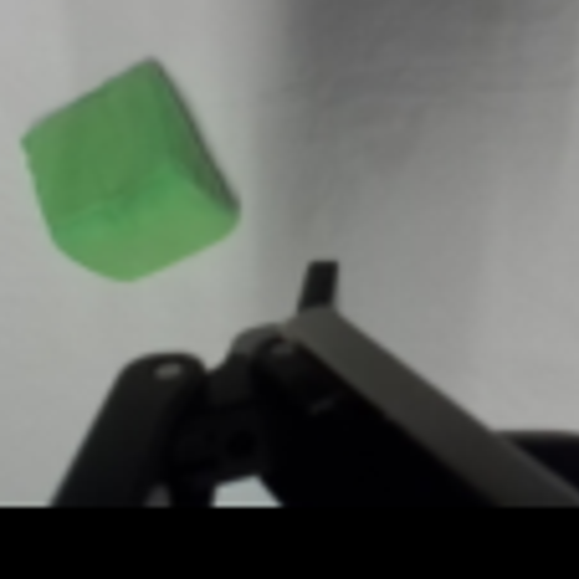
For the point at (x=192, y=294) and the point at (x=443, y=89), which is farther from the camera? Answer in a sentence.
As for the point at (x=192, y=294) and the point at (x=443, y=89), the farther away is the point at (x=192, y=294).
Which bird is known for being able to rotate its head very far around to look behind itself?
The owl.
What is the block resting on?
The block is resting on a pale, plain surface.
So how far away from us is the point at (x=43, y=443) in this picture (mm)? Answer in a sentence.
Relative to the camera, the point at (x=43, y=443) sits at a depth of 440mm.
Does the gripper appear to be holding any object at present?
No, it is holding nothing.
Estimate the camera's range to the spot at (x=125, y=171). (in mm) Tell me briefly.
The depth at the spot at (x=125, y=171) is 299mm.
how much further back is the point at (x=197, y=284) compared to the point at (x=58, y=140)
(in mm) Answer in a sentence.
Subtracting the depth of the point at (x=58, y=140) from that of the point at (x=197, y=284) gives 61mm.
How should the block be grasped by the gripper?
Gently, by two opposite sides.
